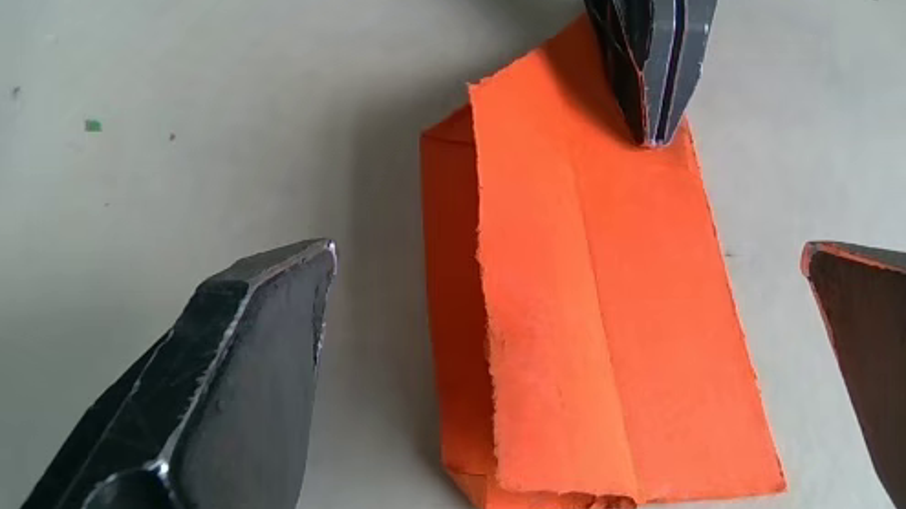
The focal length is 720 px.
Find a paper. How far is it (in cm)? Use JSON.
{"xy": [597, 387], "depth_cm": 13.7}
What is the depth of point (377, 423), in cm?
12.8
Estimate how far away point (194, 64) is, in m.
0.153
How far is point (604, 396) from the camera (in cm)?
13.7
